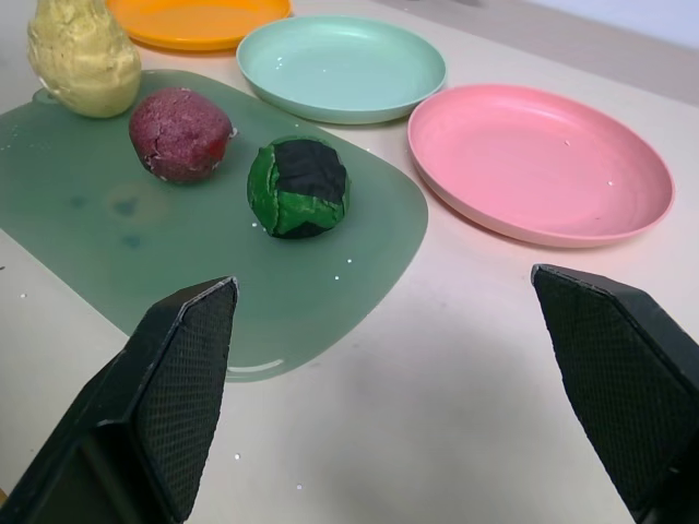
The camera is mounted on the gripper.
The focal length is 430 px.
the pale yellow pear located at <82, 57>-to-surface at <309, 99> depth gap	9.0cm
the surface at <123, 264>-to-surface at <623, 204> depth gap	6.2cm
the surface at <147, 492>-to-surface at <321, 362> depth gap	15.3cm
the surface at <197, 453>-to-surface at <407, 480> depth gap	10.7cm
the surface at <309, 99> → the pale yellow pear located at <82, 57> length	17.1cm
the surface at <623, 204> ↔ the surface at <407, 480> distance	25.0cm
